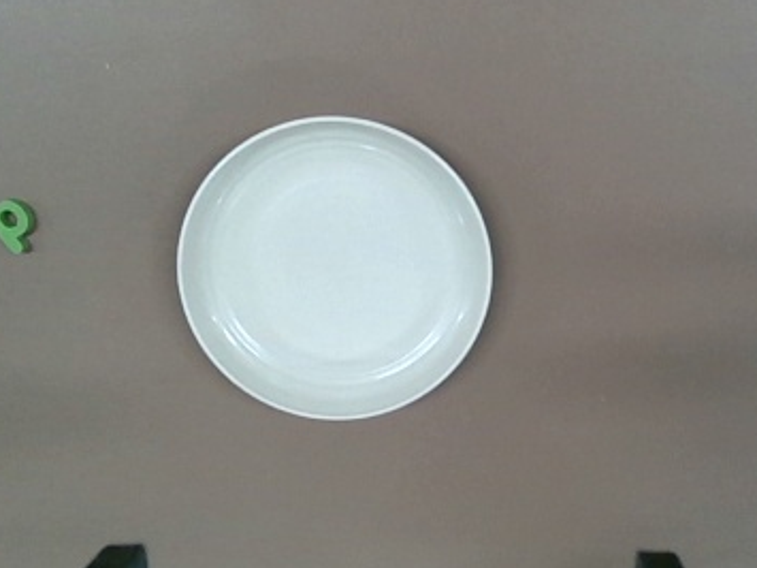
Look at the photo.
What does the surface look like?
It is a plain, flat, brownish-grey surface.

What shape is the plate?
The plate is round.

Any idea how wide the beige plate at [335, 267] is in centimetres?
20.0 centimeters

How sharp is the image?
Slightly soft and grainy.

